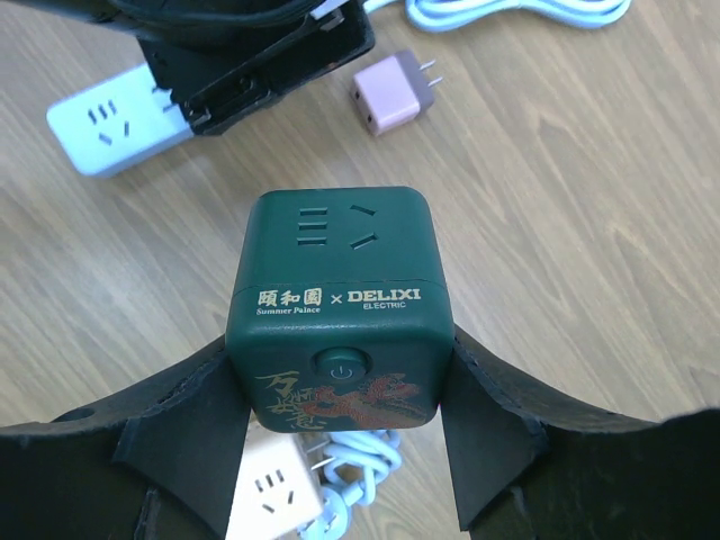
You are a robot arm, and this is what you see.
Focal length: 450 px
Prompt: If I tell a helper to swap the pink adapter with the white power strip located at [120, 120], in which direction would they carry the pink adapter across the image, left or right?
Response: left

Prompt: Which side of the pink adapter, right or left from the camera's view, is nearer to the white power strip for a hand to reach in?
Response: left

